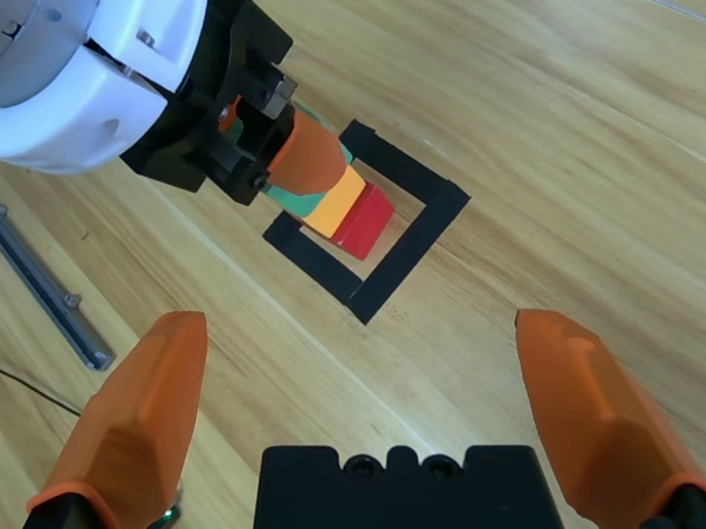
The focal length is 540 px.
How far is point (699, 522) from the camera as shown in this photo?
0.082m

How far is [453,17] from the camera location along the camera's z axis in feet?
1.216

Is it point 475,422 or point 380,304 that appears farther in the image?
point 380,304

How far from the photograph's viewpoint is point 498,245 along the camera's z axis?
0.320 meters

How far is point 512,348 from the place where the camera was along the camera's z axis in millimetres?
303

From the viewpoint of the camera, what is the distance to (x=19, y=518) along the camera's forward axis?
389mm

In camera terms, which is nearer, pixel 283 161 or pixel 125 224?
pixel 283 161

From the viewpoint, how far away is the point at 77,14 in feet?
0.398

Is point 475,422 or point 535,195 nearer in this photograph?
point 475,422

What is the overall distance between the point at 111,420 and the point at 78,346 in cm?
33.9

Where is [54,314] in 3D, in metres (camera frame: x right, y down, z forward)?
(-0.233, 0.039, 0.409)

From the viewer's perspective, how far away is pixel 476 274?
0.321 metres

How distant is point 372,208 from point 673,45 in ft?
0.638

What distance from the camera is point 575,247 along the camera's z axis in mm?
305

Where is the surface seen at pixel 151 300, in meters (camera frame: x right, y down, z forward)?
(-0.151, 0.027, 0.398)

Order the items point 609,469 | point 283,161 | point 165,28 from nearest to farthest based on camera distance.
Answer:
point 609,469 < point 165,28 < point 283,161

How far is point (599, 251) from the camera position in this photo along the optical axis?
0.300 metres

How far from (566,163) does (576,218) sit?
0.112 ft

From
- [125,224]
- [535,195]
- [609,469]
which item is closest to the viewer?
[609,469]

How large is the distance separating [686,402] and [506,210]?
139 millimetres

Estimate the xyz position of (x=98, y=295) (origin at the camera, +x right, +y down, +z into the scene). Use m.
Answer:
(-0.202, 0.024, 0.418)

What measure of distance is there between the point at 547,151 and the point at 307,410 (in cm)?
21.5

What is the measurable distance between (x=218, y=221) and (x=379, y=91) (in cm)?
14.7
